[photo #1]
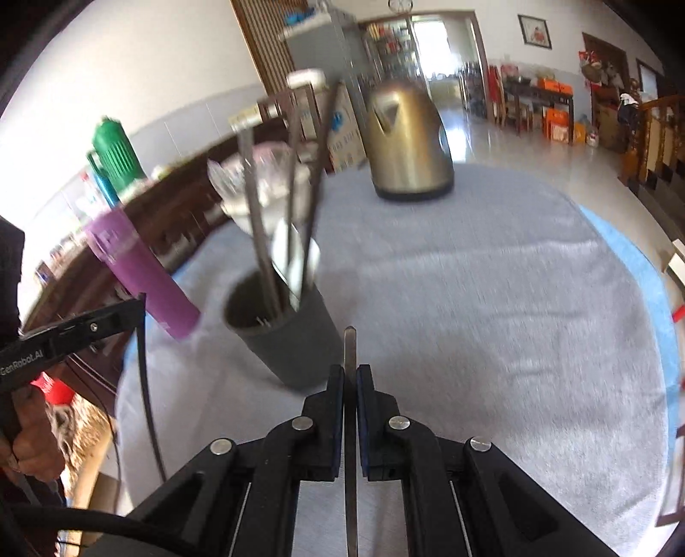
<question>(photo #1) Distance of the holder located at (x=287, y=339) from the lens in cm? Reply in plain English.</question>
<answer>The depth is 16.8 cm.</answer>
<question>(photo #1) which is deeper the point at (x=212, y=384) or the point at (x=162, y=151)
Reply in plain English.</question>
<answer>The point at (x=162, y=151) is farther.</answer>
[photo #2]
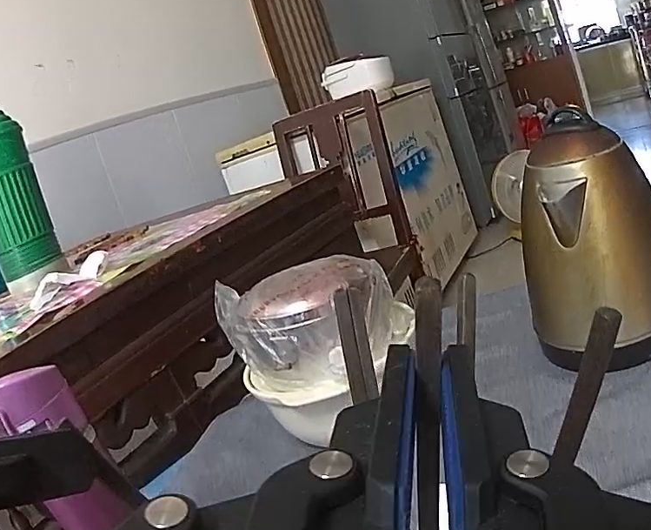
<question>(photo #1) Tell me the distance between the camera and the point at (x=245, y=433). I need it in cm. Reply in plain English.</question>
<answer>Looks like 21.3 cm.</answer>
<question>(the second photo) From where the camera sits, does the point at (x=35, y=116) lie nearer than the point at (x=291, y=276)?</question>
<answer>No.</answer>
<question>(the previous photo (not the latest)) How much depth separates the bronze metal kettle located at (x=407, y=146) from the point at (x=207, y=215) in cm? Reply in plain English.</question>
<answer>The point at (x=207, y=215) is 22.2 cm farther back.</answer>
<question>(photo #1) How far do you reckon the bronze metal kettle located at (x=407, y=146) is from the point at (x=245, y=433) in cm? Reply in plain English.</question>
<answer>About 42.6 cm.</answer>
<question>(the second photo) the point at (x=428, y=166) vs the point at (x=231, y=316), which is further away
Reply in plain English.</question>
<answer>Probably the point at (x=428, y=166).</answer>
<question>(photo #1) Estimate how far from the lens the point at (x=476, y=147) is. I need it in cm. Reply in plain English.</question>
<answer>The point at (x=476, y=147) sits about 220.7 cm away.</answer>
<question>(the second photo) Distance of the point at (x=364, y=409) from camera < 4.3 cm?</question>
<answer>No.</answer>
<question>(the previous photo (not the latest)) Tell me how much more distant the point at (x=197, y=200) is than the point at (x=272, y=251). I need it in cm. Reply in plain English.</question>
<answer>The point at (x=197, y=200) is farther by 32.4 cm.</answer>
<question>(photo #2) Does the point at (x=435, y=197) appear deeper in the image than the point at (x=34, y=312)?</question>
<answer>Yes.</answer>
